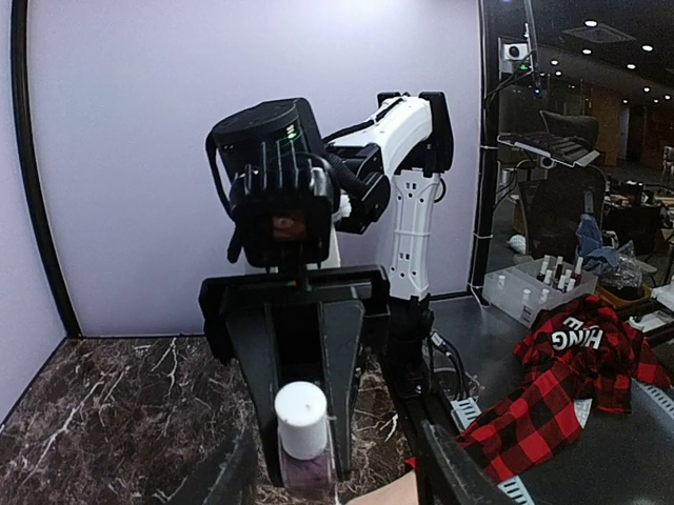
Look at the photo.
[INFO] the surface at 636,268 z-depth: 109.0 centimeters
[INFO] camera depth of the surface at 13,244: 56.6 centimeters
[INFO] sensor-to-surface at 101,220 distance: 68.4 centimeters
[INFO] camera depth of the surface at 497,408: 46.3 centimeters
[INFO] the surface at 613,220 distance from lens: 246.1 centimeters
[INFO] the surface at 313,28 depth value: 59.4 centimeters
